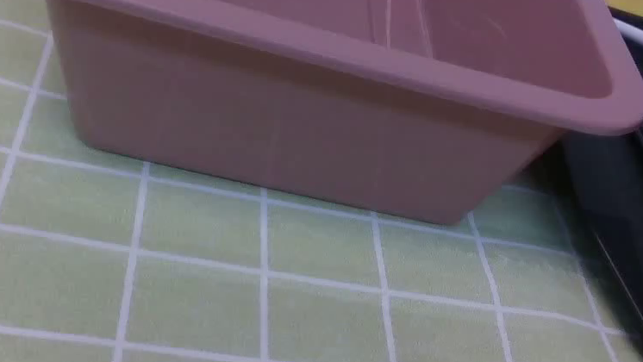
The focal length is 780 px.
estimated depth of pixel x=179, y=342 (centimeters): 25
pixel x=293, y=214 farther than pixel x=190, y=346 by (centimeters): 6
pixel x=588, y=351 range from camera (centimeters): 31
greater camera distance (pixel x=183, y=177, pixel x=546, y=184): pixel x=546, y=184
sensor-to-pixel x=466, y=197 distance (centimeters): 32
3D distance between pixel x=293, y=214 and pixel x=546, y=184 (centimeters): 14
